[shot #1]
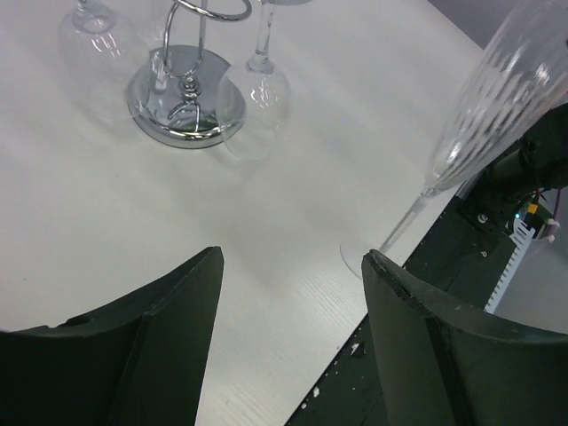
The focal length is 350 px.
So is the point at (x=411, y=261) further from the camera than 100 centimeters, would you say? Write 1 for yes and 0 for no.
0
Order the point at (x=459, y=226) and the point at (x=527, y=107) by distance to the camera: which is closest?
the point at (x=527, y=107)
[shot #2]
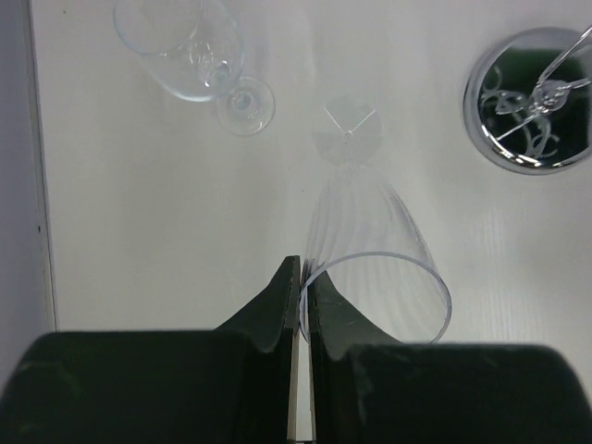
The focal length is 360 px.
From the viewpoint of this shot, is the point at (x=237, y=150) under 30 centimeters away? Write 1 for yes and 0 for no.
0
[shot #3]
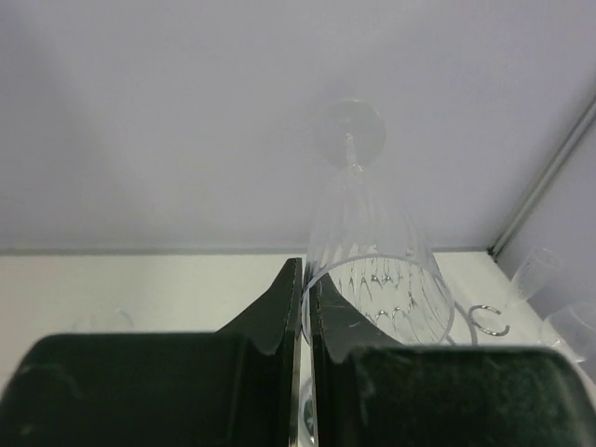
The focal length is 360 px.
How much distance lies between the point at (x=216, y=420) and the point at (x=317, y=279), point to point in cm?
9.0 centimeters
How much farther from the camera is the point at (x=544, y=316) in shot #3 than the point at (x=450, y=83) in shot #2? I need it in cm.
46.3 centimeters
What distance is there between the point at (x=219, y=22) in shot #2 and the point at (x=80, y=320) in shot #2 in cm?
40.3 centimeters
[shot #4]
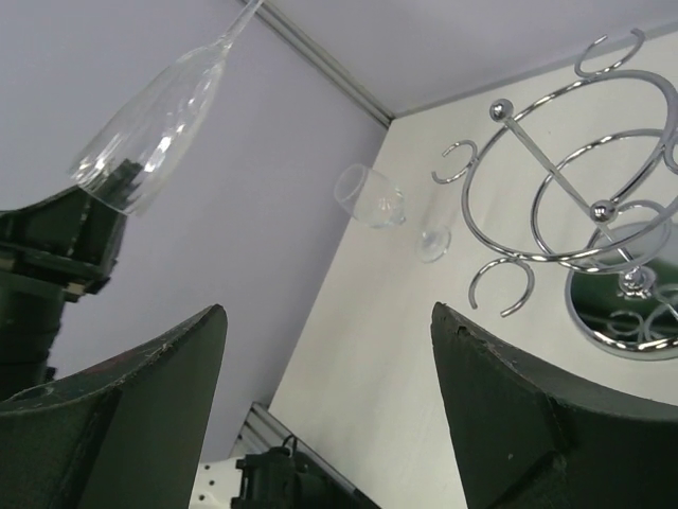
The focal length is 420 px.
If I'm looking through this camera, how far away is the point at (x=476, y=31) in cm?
68.9 centimeters
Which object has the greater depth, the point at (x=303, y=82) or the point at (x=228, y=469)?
the point at (x=303, y=82)
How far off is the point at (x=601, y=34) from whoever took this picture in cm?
60.3 centimeters
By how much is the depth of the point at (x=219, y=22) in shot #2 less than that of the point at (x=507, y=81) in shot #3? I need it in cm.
25.8 centimeters
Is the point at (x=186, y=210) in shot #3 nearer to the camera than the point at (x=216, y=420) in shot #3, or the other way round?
the point at (x=216, y=420) in shot #3
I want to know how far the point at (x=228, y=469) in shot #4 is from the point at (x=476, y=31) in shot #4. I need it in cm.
77.0 centimeters
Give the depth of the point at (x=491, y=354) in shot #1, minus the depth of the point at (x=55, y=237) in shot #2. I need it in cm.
-40.3 centimeters
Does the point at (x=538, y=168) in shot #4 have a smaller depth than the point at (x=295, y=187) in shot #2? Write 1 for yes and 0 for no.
0
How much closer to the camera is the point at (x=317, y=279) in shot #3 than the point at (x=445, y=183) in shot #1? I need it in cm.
11.2 centimeters
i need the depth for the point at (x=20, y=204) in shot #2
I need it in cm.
46.7 centimeters
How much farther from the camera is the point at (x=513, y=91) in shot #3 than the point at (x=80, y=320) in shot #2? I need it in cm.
25.4 centimeters
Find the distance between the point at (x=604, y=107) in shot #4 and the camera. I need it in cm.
55.8 centimeters
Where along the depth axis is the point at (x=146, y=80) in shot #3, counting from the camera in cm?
55.9 centimeters
